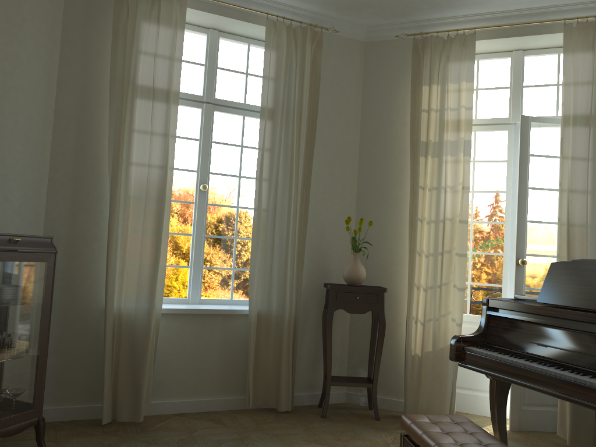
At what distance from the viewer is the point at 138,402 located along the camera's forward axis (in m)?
3.88

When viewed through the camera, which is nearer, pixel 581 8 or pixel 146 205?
pixel 146 205

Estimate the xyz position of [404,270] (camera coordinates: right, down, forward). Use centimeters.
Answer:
(98, 44, 477)

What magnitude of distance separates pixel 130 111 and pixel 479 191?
3.19 metres

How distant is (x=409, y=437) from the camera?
105 inches

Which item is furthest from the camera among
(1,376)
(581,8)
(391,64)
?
(391,64)

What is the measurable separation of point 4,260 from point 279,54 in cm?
275

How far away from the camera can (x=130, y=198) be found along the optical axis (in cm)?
404

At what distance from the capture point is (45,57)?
12.7ft

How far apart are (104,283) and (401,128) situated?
2.97m

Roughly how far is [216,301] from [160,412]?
104 cm

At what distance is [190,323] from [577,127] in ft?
11.6

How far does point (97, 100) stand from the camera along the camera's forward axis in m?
4.09

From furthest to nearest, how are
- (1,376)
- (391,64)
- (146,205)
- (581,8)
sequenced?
(391,64) > (581,8) > (146,205) > (1,376)

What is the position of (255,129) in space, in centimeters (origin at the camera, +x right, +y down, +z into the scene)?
(-40, -90, 495)

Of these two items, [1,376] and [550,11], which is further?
[550,11]

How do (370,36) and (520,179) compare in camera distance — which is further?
(370,36)

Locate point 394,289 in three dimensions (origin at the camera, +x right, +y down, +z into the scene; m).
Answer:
(0.90, 0.61, 4.79)

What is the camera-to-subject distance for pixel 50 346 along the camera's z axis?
3.90 m

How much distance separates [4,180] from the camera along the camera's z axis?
3590mm

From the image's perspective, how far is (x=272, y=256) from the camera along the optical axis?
4.45 meters

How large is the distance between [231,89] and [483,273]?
292 centimetres

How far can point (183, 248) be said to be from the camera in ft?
15.2
